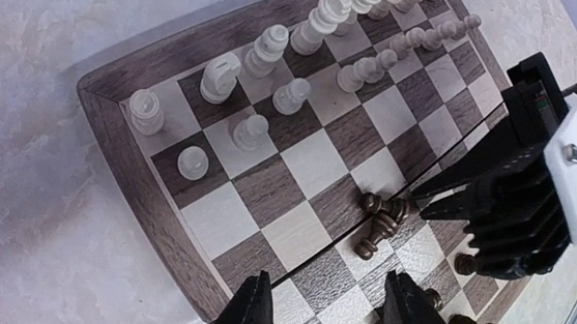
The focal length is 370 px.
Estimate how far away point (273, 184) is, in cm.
19.0
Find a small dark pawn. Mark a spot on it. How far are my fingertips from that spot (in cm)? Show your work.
Where the fingertips would meet: pixel (327, 290), depth ≈ 9.4 cm
Small dark pawn: pixel (382, 227), depth ≈ 20.1 cm
Ahead = object depth - fingertip depth = 20.1 - 9.4 = 10.7 cm
Right of the fingertips ≈ 3.3 cm
Down from the fingertips ≈ 1.7 cm
Distance = sqrt(ahead^2 + right^2 + down^2) = sqrt(10.7^2 + 3.3^2 + 1.7^2) = 11.3 cm
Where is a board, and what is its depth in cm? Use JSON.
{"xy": [270, 207], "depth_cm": 18.7}
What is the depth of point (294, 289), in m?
0.179
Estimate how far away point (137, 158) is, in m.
0.166
